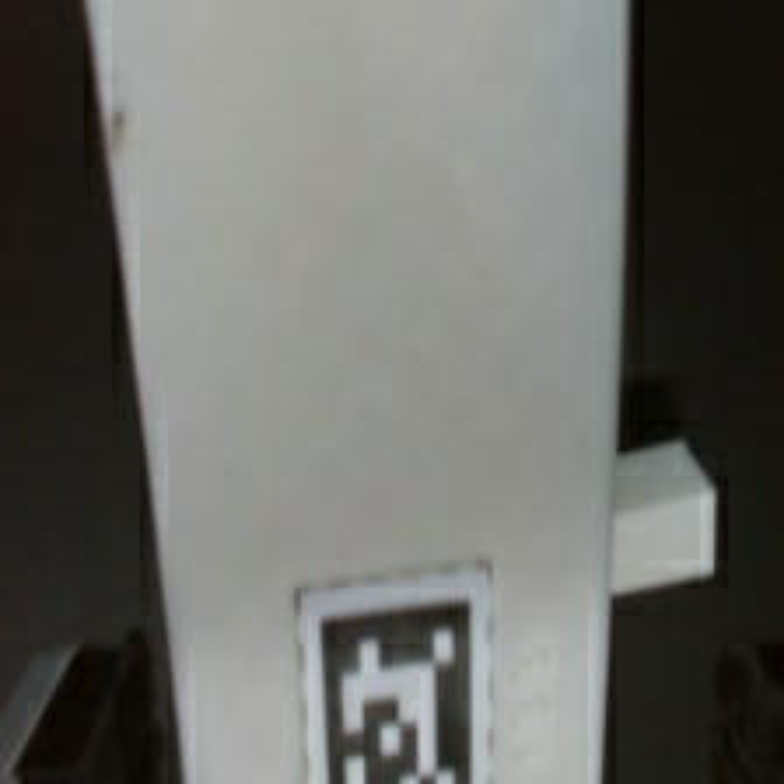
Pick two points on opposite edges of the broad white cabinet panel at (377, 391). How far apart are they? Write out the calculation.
Physical size ≈ 5.8 cm
Edge pixels: (141, 391), (617, 391)
Size in the image = 617 - 141 = 476 px
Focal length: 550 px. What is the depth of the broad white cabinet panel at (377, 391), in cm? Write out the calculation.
Distance = focal length · physical size / size in the image = 550 · 5.8 / 476 = 6.7 cm
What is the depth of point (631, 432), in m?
0.248
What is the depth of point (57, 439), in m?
0.251
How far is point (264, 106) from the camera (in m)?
0.060
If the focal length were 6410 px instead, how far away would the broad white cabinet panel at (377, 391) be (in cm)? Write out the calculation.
Distance = focal length · physical size / size in the image = 6410 · 5.8 / 476 = 78.1 cm
